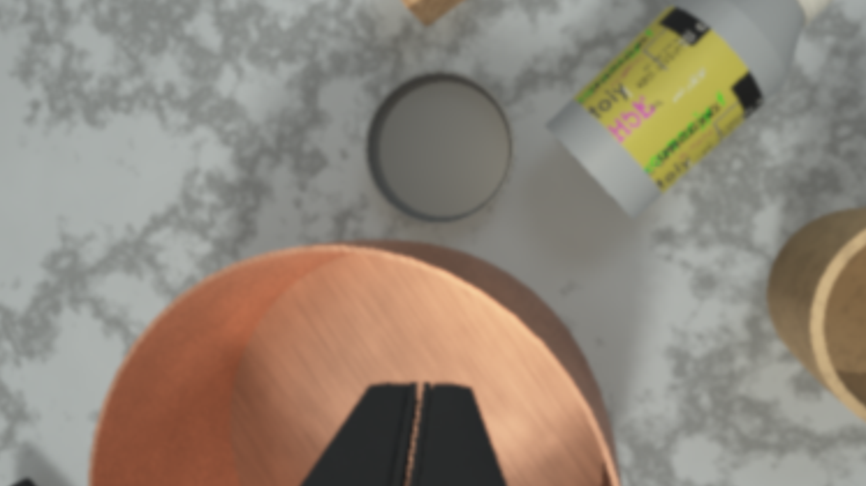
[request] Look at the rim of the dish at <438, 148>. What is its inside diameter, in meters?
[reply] 0.066
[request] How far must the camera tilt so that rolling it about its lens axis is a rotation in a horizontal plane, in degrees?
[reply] 16
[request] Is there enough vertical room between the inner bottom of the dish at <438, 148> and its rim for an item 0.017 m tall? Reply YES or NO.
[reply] NO
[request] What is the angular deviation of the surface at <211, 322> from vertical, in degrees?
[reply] 3
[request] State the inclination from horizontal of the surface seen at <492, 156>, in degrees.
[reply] 0
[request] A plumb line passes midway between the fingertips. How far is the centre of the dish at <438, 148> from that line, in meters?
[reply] 0.069
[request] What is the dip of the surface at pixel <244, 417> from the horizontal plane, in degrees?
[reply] 0
